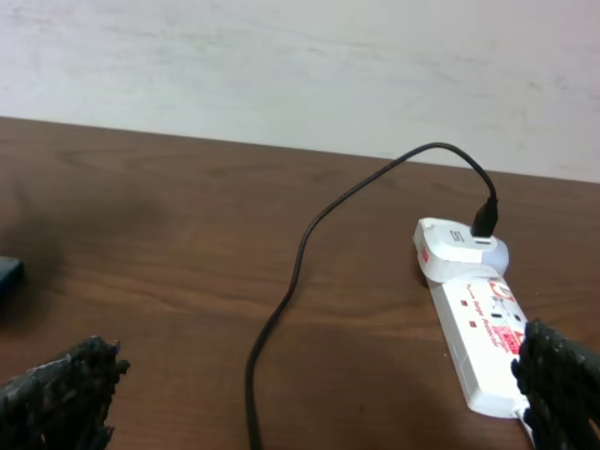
(1) Is the point at (x=158, y=109) or the point at (x=453, y=263) the nearer one?
Solution: the point at (x=453, y=263)
(2) Is the point at (x=328, y=110) or the point at (x=453, y=366) the nearer one?
Solution: the point at (x=453, y=366)
(3) Is the point at (x=350, y=371) or the point at (x=49, y=40) the nearer one?
Solution: the point at (x=350, y=371)
